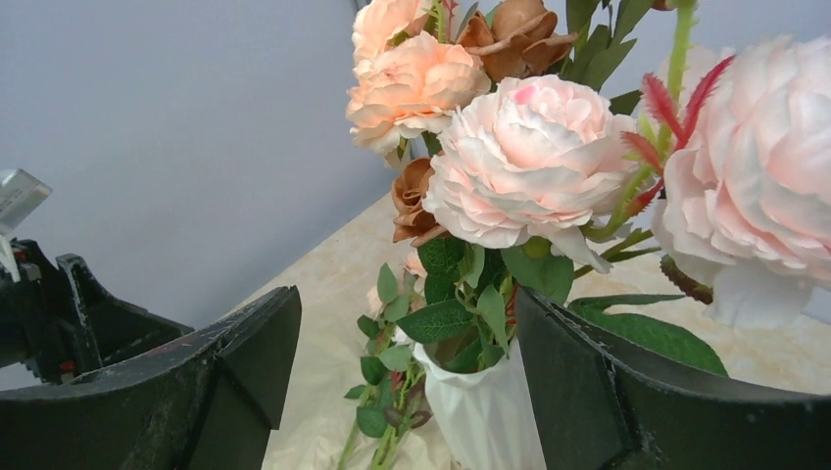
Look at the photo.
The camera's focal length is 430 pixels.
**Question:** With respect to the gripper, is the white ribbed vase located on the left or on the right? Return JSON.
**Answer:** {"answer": "right"}

